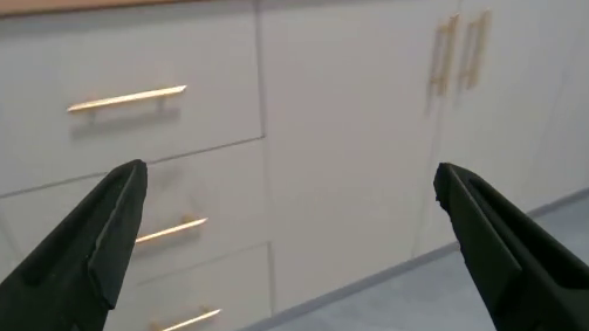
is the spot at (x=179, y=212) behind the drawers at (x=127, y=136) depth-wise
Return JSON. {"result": true}
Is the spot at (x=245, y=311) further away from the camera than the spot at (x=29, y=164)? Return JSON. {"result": true}
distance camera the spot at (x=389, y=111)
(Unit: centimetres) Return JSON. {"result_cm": 75.9}
